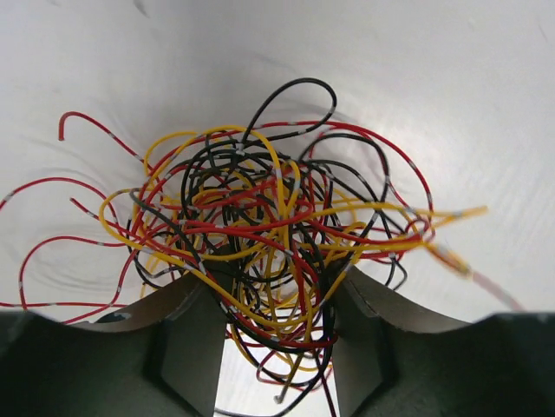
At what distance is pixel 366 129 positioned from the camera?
0.154m

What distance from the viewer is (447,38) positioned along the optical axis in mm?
142

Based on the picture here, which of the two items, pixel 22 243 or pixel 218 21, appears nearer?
pixel 218 21

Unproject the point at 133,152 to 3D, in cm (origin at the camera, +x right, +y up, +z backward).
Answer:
(-6.7, 2.8, -15.5)

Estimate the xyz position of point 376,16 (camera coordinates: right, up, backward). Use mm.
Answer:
(40, 81, -138)

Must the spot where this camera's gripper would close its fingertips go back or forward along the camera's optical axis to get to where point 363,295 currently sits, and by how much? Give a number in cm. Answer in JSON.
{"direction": "back", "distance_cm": 6.0}

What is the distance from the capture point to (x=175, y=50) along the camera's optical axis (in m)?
0.141

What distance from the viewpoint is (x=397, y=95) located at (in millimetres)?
149

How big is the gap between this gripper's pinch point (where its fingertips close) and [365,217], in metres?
0.050

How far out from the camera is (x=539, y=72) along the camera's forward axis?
147mm

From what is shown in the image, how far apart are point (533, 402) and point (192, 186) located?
129mm

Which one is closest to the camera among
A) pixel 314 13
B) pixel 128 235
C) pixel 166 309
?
pixel 166 309

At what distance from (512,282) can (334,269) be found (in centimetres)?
13.0

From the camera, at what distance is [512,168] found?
6.37 inches

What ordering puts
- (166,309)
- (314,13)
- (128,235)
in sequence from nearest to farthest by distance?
(166,309) < (314,13) < (128,235)

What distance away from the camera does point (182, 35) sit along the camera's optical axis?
0.457 feet

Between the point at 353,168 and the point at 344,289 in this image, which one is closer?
the point at 344,289

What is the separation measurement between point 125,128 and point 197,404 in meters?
0.119

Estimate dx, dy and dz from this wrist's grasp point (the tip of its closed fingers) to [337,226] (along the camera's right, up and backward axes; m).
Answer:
(0.029, 0.011, -0.009)

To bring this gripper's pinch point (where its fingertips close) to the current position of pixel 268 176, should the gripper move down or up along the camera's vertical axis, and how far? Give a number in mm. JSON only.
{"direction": "up", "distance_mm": 32}

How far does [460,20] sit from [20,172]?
0.678 feet

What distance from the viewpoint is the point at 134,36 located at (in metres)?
0.139

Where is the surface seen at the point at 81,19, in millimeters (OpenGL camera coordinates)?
(-81, 79, -137)

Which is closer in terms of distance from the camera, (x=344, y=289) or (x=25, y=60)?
(x=344, y=289)

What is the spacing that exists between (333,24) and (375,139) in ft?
0.169

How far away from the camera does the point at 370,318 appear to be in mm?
71

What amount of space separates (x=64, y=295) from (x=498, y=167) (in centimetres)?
23.1
